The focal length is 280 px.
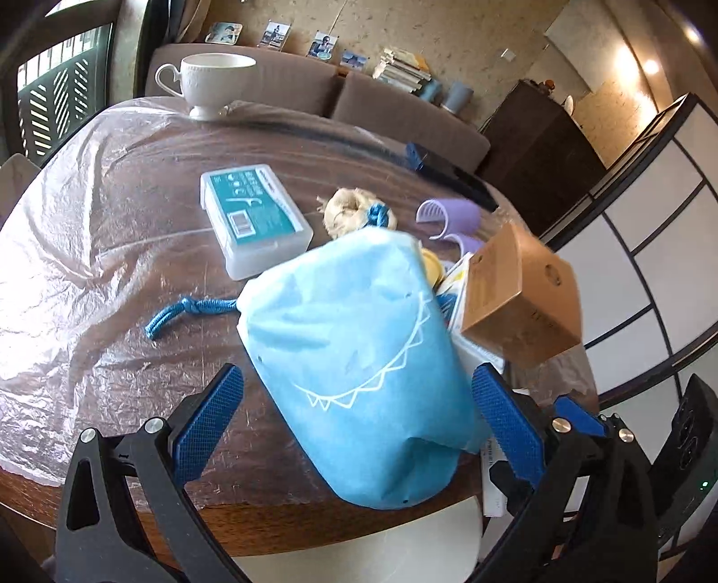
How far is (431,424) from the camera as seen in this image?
0.096 metres

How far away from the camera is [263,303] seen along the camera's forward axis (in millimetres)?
119

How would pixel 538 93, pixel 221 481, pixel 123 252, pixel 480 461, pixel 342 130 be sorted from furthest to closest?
pixel 538 93 > pixel 342 130 > pixel 480 461 > pixel 123 252 > pixel 221 481

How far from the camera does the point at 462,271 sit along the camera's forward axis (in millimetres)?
169

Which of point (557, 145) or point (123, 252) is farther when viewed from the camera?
point (557, 145)

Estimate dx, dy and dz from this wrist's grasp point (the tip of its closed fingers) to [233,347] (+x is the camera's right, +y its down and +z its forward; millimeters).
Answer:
(-64, -7, 0)

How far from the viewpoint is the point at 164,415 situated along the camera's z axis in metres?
0.097

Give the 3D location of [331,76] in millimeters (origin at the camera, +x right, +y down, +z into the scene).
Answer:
(-116, -985, 965)

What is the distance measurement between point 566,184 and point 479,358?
198.5 cm

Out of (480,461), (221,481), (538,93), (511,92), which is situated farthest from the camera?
(511,92)

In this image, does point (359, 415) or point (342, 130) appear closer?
point (359, 415)

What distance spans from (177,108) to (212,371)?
0.310 meters

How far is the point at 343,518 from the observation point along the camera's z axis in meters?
0.104

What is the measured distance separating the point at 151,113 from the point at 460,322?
1.229ft

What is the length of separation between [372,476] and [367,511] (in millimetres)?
45

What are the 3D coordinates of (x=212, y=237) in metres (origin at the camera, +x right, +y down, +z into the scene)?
(-0.093, -0.036, 0.159)

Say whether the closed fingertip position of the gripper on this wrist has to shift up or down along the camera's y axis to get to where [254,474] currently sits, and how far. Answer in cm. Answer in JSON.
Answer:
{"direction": "down", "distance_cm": 4.9}

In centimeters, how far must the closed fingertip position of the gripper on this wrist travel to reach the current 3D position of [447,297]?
6.9

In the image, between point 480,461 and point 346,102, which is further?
point 346,102

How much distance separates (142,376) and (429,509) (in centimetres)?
17.1

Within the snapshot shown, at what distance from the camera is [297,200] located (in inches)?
8.23

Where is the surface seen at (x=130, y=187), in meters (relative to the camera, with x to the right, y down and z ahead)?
(-0.175, -0.082, 0.148)

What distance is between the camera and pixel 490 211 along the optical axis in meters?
0.376

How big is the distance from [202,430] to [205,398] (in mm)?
12

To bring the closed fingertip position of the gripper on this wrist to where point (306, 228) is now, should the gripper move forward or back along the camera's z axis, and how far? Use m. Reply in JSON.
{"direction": "forward", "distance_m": 0.032}

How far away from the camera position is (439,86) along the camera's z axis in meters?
1.200

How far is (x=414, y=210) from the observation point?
272 millimetres
